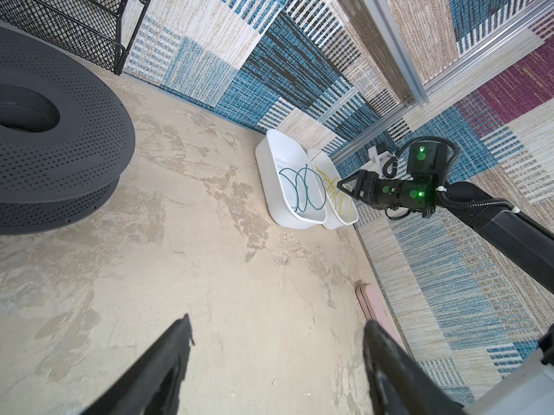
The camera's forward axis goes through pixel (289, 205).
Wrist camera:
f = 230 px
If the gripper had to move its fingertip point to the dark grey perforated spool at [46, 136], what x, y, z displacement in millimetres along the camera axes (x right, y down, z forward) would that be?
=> (-234, -112, 143)
